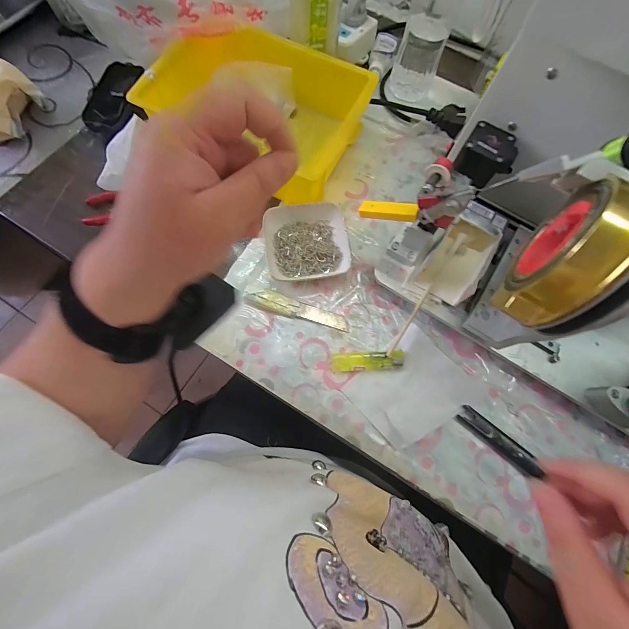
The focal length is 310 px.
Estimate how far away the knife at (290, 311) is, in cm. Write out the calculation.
Edge pixels: (245, 292), (348, 329)
Real span across the line of sight ≈ 12.5 cm
Apparent span = √((348 - 245)² + (329 - 292)²) = 109 px
Distance from the camera = focal length · real span / apparent span = 310 · 12.5 / 109 = 35.6 cm
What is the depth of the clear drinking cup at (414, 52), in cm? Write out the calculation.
Edge pixels: (432, 15), (403, 102)
Real span across the line of sight ≈ 12.9 cm
Apparent span = √((432 - 403)² + (102 - 15)²) = 92 px
Distance from the camera = focal length · real span / apparent span = 310 · 12.9 / 92 = 43.5 cm
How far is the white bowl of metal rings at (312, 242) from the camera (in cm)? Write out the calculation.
Edge pixels: (263, 242), (349, 242)
Real span across the line of sight ≈ 10.3 cm
Apparent span = 349 - 263 = 86 px
Distance from the camera = focal length · real span / apparent span = 310 · 10.3 / 86 = 37.1 cm
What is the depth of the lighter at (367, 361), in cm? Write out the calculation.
Edge pixels: (330, 364), (404, 358)
Real span across the line of sight ≈ 8.1 cm
Apparent span = √((404 - 330)² + (364 - 358)²) = 74 px
Distance from the camera = focal length · real span / apparent span = 310 · 8.1 / 74 = 33.9 cm
